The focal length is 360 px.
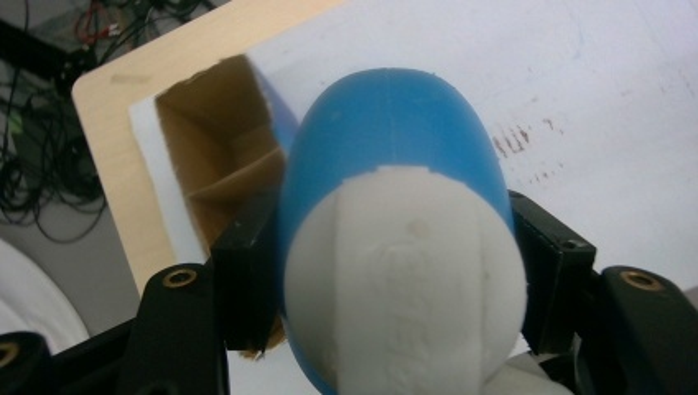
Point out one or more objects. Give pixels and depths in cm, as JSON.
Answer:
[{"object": "cardboard box", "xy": [218, 165], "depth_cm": 41.2}, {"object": "blue bottle", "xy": [395, 148], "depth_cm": 7.4}]

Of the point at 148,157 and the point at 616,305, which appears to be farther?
the point at 148,157

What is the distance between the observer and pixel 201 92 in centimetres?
35.3

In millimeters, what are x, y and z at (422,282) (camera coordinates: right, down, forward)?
(11, 13, 56)

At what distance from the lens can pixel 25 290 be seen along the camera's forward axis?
1232 mm

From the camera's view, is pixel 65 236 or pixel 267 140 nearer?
pixel 267 140

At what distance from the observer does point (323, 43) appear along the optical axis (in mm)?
484

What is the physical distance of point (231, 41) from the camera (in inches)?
20.04

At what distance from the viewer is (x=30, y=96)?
121.0cm

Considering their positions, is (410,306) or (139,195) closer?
(410,306)

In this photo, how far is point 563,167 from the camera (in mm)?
433

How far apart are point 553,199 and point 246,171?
0.359 m

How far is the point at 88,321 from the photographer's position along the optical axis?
1.229 meters

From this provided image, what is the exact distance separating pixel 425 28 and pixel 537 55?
0.475 ft

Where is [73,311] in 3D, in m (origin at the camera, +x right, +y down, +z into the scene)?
(-0.954, 0.394, 1.223)

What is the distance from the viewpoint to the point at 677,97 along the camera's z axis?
0.425 meters

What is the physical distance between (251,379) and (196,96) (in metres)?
0.358

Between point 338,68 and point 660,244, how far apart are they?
1.466 ft
